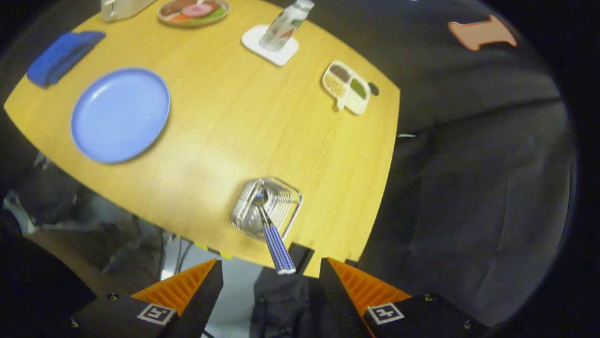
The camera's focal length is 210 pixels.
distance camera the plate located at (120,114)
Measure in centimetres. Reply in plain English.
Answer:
The plate located at (120,114) appears at a camera distance of 26.5 centimetres.
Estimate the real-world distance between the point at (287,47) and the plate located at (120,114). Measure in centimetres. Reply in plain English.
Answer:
The segment joining the point at (287,47) and the plate located at (120,114) has a length of 43.6 centimetres.
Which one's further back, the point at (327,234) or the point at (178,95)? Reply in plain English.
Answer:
Of the point at (327,234) and the point at (178,95), the one with the larger depth is the point at (327,234).
